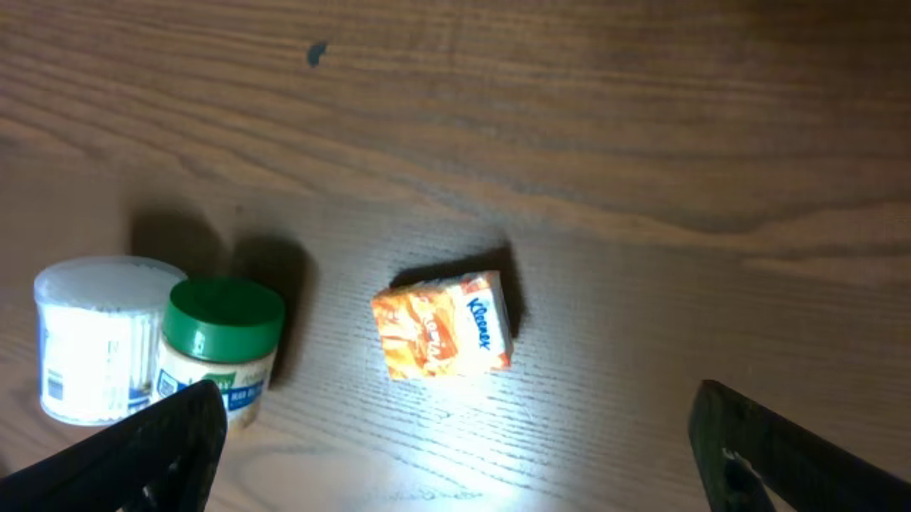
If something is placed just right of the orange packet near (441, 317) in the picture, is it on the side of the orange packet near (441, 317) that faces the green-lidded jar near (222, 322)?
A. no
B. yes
A. no
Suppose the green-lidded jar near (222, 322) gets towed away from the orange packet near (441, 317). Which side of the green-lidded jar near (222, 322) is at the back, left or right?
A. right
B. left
A. right
